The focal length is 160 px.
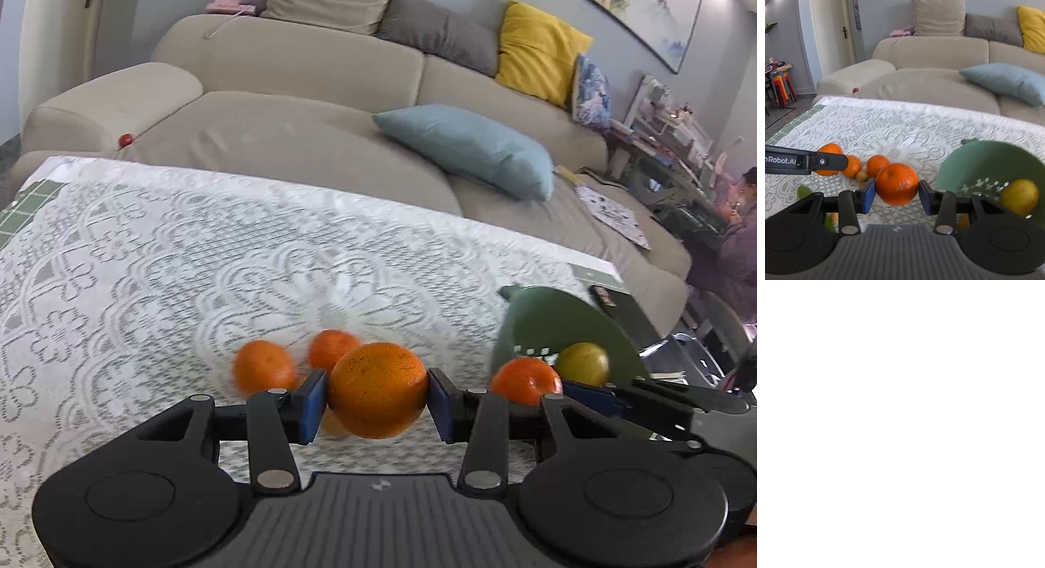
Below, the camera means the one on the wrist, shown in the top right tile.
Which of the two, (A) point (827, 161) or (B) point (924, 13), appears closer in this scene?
(A) point (827, 161)

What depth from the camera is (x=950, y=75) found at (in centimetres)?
82.4

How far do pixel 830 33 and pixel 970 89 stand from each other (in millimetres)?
2593

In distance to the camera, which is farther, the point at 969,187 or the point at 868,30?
the point at 868,30

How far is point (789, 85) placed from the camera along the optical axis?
2083 millimetres

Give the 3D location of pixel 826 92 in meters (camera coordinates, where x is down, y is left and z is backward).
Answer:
(-0.293, 0.476, -0.874)

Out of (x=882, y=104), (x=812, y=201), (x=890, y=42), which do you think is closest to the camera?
(x=812, y=201)

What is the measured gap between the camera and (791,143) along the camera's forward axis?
0.441 m

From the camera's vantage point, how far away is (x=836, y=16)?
6.663ft

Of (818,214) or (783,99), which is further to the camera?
(783,99)

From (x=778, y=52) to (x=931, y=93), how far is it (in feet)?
9.859

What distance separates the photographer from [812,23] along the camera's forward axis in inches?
63.63

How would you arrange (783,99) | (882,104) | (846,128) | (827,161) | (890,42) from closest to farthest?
(827,161), (846,128), (882,104), (890,42), (783,99)

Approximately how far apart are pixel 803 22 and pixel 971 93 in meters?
2.413

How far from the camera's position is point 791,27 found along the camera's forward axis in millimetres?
1540

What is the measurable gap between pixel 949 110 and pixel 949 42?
0.854m

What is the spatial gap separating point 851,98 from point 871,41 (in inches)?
44.45

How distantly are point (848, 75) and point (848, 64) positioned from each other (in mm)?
2202

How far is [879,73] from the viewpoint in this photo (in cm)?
106.2

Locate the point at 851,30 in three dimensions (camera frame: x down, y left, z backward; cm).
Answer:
(-203.9, 95.0, -236.7)

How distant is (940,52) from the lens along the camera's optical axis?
109.2 cm

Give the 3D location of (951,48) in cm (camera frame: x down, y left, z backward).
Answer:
(-69.9, -35.7, -105.3)

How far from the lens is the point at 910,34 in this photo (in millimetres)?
1190
